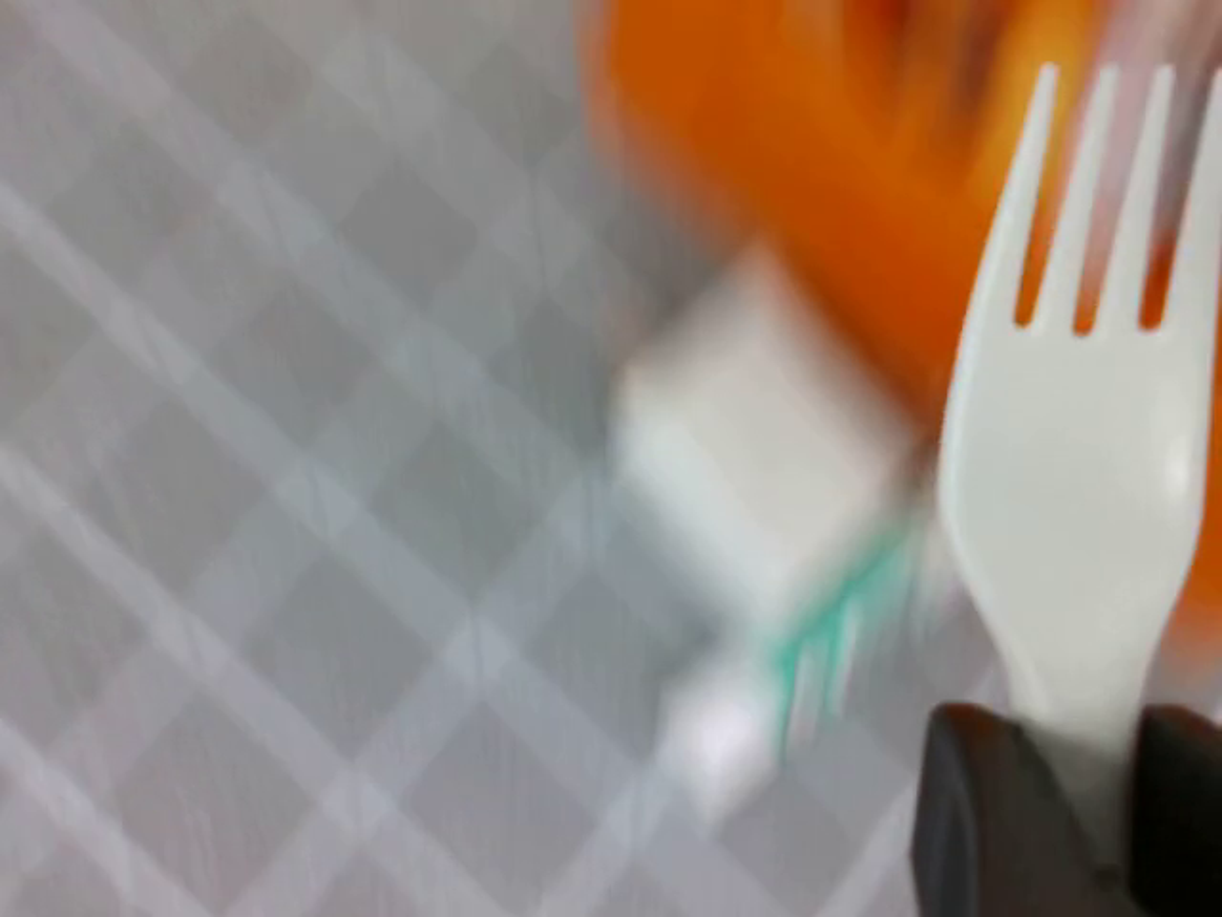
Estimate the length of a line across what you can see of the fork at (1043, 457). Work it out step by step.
Physical size ≈ 2.6 cm
Edges: (942, 449), (1203, 471)
Apparent size = √((1203 − 942)² + (471 − 449)²) = 262 px
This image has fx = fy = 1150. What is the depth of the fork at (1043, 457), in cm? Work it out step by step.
Distance = focal length × physical size ÷ apparent size = 1150 × 2.6 ÷ 262 = 11.4 cm
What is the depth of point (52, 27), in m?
0.291
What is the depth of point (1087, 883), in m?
0.085
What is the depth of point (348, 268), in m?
0.294
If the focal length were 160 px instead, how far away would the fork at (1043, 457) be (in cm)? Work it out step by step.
Distance = focal length × physical size ÷ apparent size = 160 × 2.6 ÷ 262 = 1.6 cm
